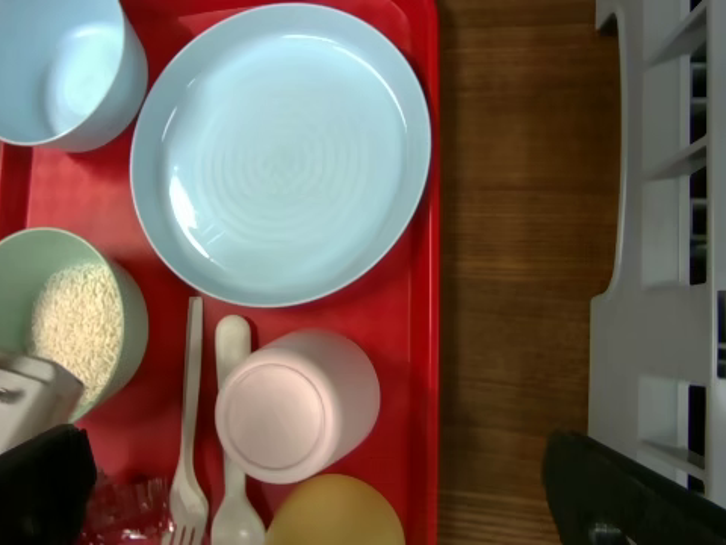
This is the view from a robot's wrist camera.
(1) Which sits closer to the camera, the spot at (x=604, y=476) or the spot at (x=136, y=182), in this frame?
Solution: spot at (x=604, y=476)
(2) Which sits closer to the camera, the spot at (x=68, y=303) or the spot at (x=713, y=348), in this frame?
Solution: spot at (x=713, y=348)
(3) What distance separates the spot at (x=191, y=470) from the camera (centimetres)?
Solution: 28.5
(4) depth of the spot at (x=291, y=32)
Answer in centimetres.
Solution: 30.6
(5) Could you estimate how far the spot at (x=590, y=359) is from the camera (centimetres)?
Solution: 27.5
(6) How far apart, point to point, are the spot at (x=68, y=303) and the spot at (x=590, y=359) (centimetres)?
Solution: 31.8
